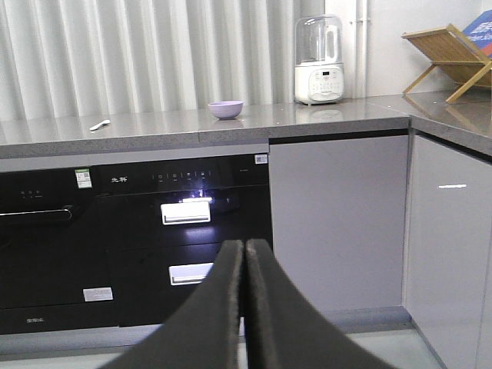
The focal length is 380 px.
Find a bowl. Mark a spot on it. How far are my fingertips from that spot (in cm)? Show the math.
Where the fingertips would meet: pixel (246, 267), depth ≈ 12.0 cm
Bowl: pixel (223, 109), depth ≈ 137.3 cm
Ahead = object depth − fingertip depth = 137.3 − 12.0 = 125.3 cm
Right of the fingertips ≈ -8.3 cm
Down from the fingertips ≈ -25.7 cm
Total distance = √(ahead² + right² + down²) = √(125.3² + (-8.3)² + (-25.7)²) = 128.2 cm
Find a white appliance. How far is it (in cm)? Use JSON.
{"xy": [318, 71], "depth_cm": 157.9}
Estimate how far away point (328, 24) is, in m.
1.581
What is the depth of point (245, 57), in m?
1.761
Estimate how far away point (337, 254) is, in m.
1.368
